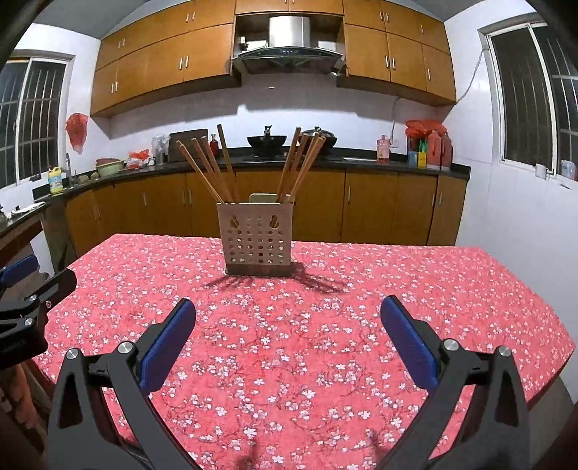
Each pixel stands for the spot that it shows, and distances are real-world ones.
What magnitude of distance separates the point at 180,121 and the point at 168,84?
0.486 metres

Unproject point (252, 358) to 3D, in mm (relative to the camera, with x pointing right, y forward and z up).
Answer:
(-45, 246, -154)

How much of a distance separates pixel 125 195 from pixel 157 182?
374 mm

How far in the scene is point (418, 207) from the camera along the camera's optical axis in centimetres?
156.2

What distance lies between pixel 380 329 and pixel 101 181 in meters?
2.051

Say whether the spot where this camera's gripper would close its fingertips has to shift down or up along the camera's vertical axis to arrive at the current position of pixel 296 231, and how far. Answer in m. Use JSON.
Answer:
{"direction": "up", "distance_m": 0.058}

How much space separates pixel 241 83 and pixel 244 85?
1.04 inches

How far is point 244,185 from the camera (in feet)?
4.946

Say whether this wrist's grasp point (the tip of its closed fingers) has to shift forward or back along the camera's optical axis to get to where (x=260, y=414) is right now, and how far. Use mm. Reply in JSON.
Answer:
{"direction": "forward", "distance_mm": 43}

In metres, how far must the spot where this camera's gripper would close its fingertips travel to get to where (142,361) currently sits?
0.090

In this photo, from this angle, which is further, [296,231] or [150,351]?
[296,231]

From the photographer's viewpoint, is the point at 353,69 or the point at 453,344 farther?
the point at 353,69

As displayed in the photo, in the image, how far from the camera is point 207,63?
1316 millimetres

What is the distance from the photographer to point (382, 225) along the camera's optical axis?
162.3 cm

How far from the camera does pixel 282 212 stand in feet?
1.224

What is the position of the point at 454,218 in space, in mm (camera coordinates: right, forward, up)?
(1483, 1591, 146)

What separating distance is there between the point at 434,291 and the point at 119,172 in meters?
2.431

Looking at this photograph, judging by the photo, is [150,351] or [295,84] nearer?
[150,351]

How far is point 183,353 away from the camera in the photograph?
23.8 centimetres

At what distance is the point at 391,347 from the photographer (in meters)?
0.251

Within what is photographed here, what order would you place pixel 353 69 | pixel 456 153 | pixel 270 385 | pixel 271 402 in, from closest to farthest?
pixel 271 402 → pixel 270 385 → pixel 353 69 → pixel 456 153

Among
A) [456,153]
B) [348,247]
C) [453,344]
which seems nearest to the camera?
[453,344]

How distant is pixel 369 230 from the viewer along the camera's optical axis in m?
1.640

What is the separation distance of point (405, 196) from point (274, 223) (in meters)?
1.497

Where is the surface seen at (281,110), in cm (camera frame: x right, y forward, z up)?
(-6.1, 182.0, 113.5)

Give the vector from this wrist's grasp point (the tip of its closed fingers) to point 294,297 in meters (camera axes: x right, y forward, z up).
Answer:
(0.008, 0.236, -0.069)

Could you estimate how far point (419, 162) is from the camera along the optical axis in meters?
1.751
